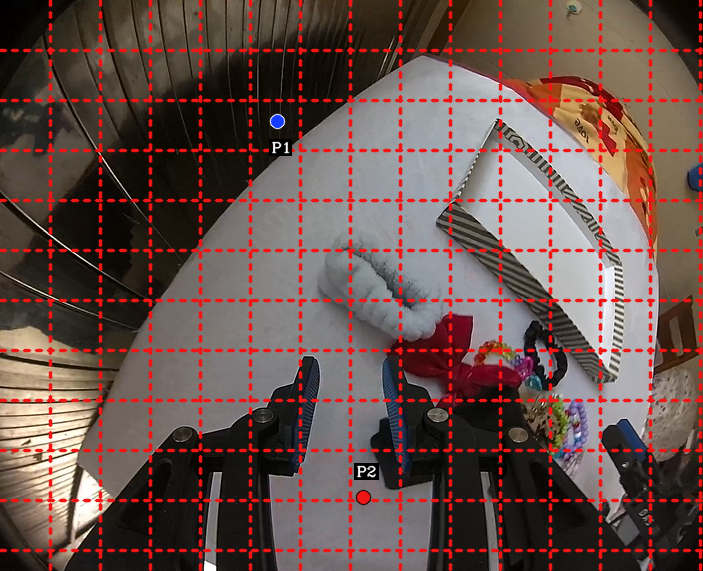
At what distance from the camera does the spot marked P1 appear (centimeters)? 33.2 cm
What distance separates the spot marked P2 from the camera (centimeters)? 15.9 cm
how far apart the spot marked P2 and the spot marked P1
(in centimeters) 46.0 cm
